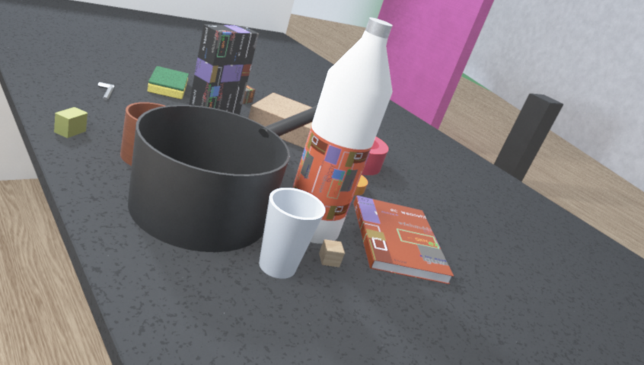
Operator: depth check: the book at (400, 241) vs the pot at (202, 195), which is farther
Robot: The book
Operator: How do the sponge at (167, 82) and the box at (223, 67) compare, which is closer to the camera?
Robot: The box
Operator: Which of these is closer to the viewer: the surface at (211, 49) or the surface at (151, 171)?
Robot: The surface at (151, 171)
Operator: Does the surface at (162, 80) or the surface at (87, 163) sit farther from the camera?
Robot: The surface at (162, 80)
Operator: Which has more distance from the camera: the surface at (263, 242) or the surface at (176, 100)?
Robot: The surface at (176, 100)
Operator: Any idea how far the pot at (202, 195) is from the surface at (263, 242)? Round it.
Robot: 0.10 meters
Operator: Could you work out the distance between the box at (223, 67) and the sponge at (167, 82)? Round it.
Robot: 0.23 meters
